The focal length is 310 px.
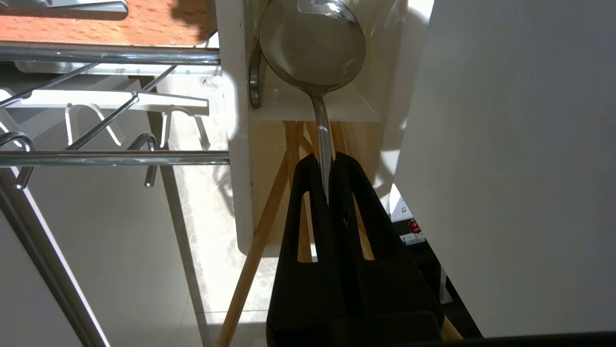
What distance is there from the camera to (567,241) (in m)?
0.15

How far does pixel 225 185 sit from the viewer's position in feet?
2.74

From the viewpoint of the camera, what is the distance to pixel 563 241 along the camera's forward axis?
15.0 centimetres

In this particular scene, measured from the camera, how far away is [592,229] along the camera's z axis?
0.14m
